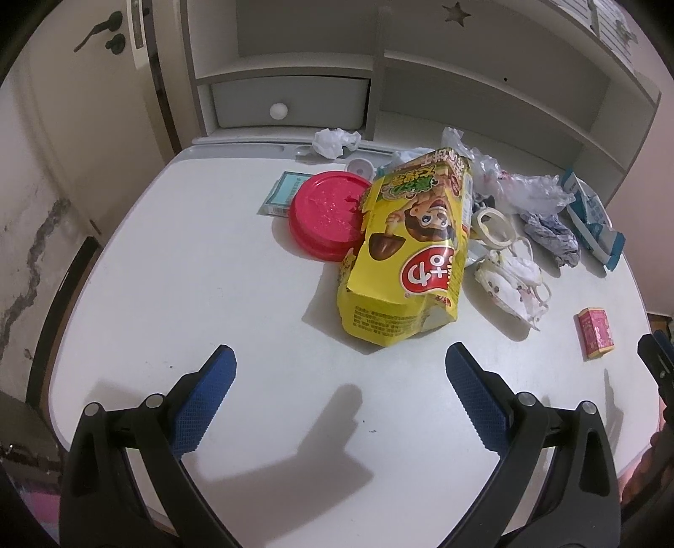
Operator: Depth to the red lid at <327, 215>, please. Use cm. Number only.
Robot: 19.8
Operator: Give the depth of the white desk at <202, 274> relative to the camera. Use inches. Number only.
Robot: 7.5
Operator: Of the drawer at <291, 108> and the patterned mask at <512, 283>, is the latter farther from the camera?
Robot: nope
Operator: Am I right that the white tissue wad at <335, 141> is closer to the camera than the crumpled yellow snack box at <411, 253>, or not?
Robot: nope
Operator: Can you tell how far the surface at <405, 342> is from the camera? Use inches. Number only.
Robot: 6.7
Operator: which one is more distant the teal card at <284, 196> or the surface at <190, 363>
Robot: teal card at <284, 196>
